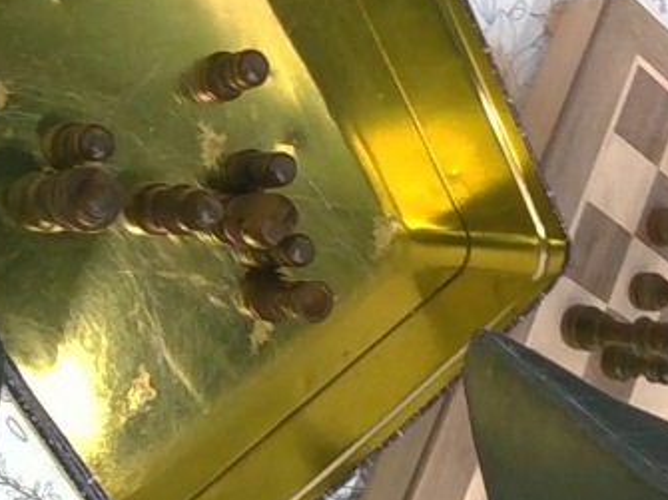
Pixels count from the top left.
The gold tray seen at 0,90 vs the surface at 375,110: is the first one farther from the camera? Write 1 for yes and 0 for no. -> 0
what depth is the surface at 322,154 at -> About 11.6 inches
Which one is farther, camera-wise: the surface at 86,12 or the surface at 316,16? -> The surface at 316,16
What is the depth value of the surface at 174,253? -> About 10.5 inches
